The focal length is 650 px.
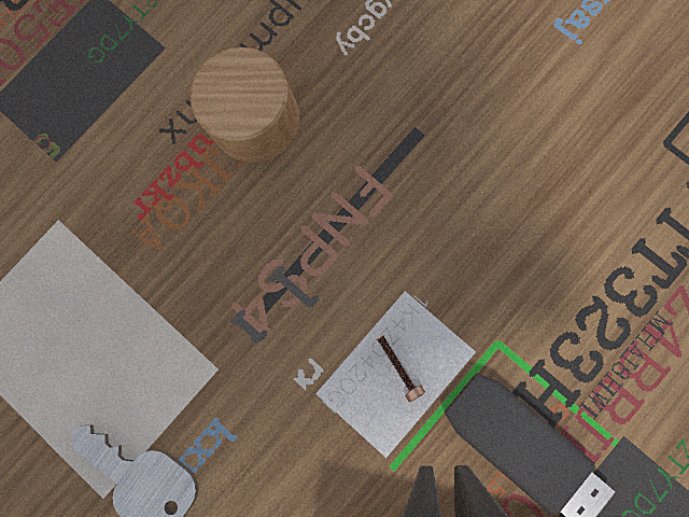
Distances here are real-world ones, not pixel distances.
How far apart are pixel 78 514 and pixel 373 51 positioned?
0.556 ft

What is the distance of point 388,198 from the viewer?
20.2cm

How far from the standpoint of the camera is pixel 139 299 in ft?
0.67

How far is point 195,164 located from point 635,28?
148 millimetres

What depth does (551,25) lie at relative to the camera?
206 millimetres

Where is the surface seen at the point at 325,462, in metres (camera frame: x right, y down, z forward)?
(-0.005, 0.060, 0.191)

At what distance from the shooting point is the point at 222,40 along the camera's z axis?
21.6 centimetres

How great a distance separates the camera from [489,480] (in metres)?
0.19

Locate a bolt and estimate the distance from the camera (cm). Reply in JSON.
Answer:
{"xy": [403, 375], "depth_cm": 18.9}

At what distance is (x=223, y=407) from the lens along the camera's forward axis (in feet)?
0.65

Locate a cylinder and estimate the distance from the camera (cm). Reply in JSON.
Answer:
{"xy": [245, 103], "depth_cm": 18.8}

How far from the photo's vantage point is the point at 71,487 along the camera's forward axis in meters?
0.20

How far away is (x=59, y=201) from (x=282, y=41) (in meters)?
0.09

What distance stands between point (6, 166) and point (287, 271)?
0.328 feet

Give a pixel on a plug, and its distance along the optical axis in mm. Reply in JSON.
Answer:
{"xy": [526, 449], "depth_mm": 176}

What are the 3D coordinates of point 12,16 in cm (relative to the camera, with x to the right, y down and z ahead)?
(-11.3, -8.2, 22.5)

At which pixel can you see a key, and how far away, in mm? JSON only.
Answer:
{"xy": [139, 476], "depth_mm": 193}

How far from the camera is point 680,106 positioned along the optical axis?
198 mm
